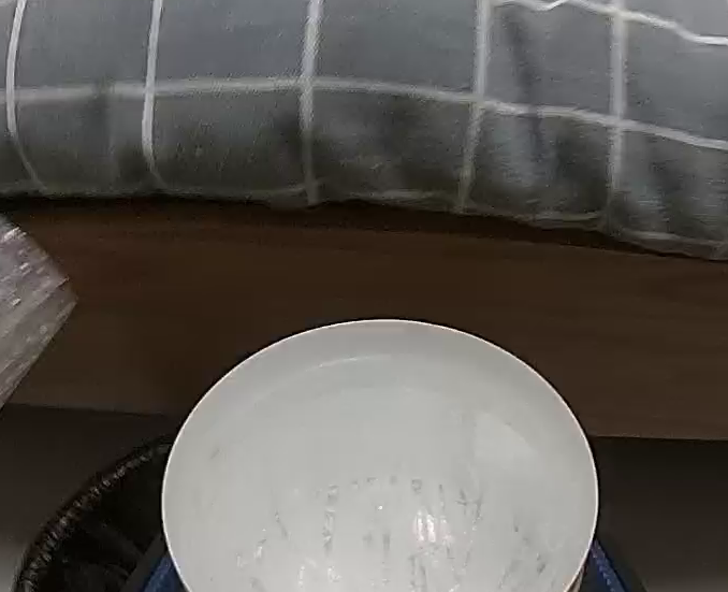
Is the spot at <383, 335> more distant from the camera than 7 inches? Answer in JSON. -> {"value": false}
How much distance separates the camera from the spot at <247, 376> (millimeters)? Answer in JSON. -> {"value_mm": 105}
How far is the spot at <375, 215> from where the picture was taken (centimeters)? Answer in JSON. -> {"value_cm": 24.5}
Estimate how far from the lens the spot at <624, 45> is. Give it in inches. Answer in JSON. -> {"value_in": 7.1}
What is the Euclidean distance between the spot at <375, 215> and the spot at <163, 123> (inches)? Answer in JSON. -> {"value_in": 3.5}
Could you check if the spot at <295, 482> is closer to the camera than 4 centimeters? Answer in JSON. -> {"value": false}
